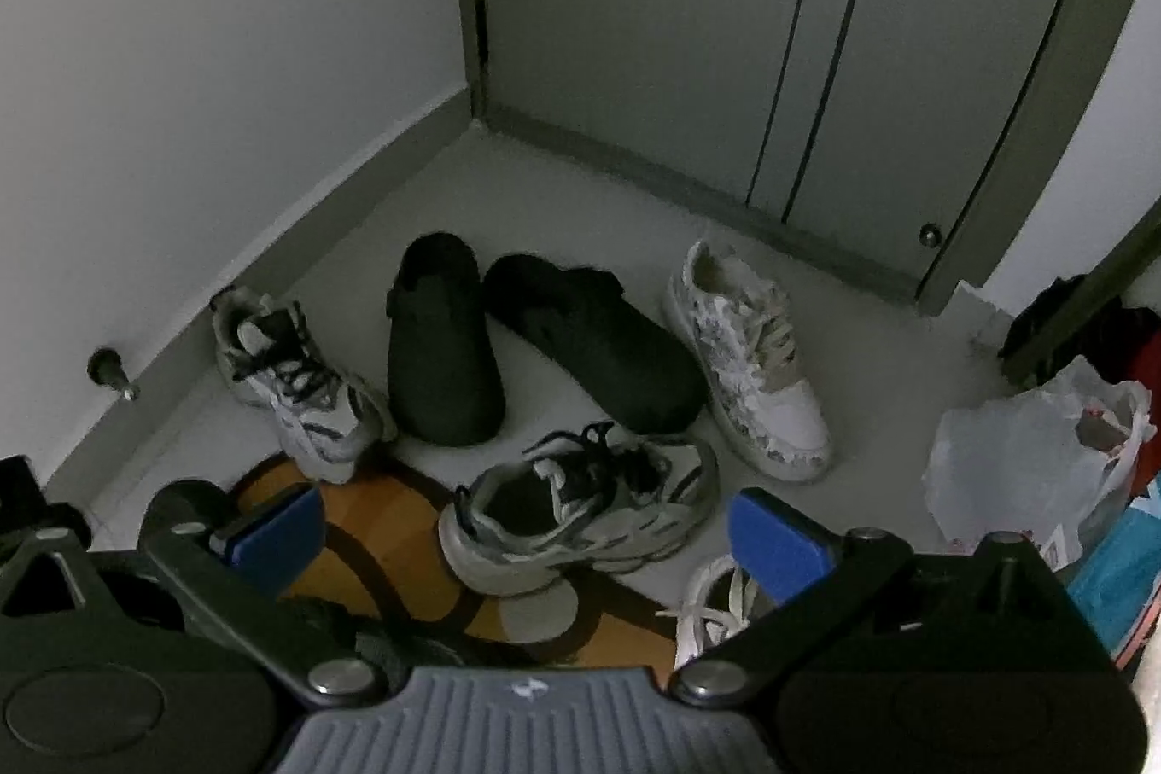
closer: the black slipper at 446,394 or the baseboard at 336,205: The black slipper.
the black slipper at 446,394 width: 10.8cm.
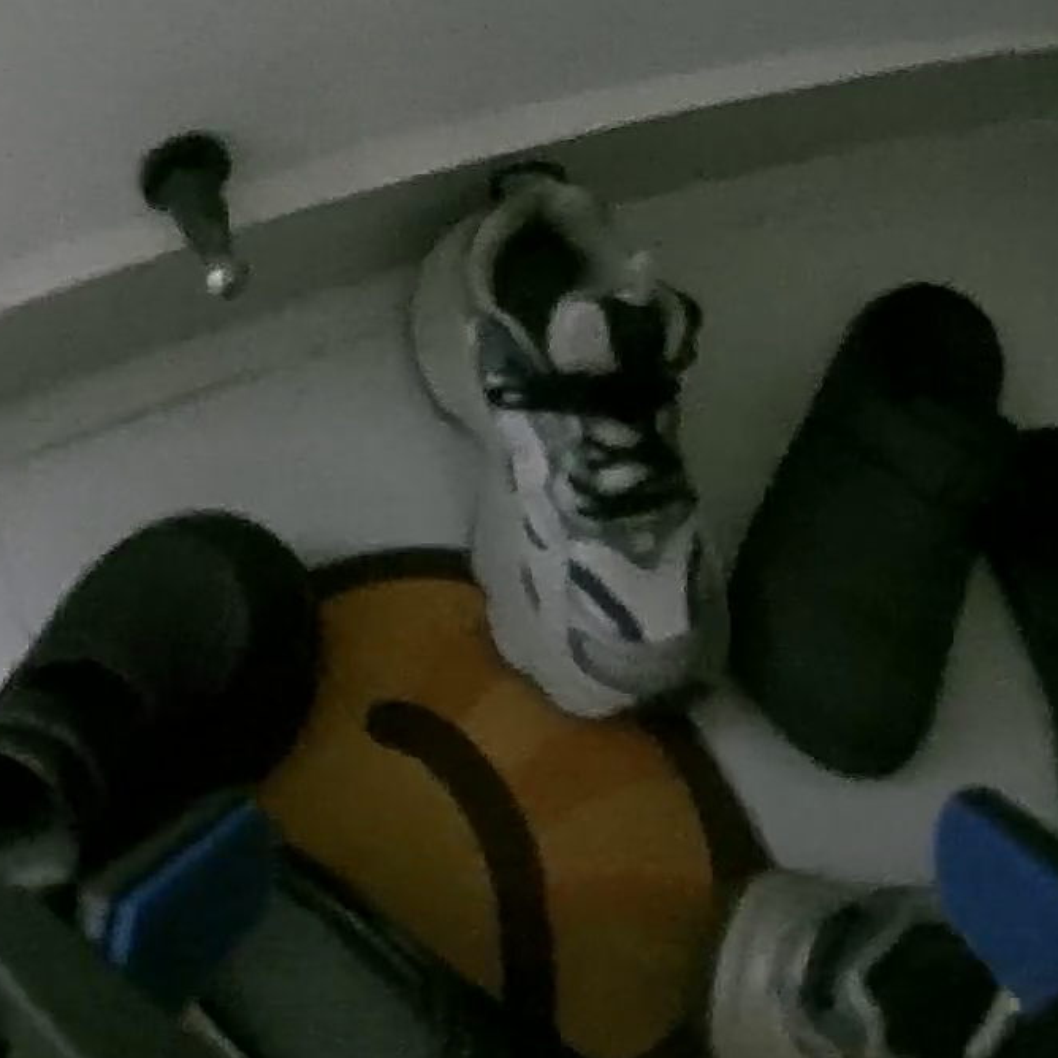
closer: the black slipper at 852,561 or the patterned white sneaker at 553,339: The patterned white sneaker.
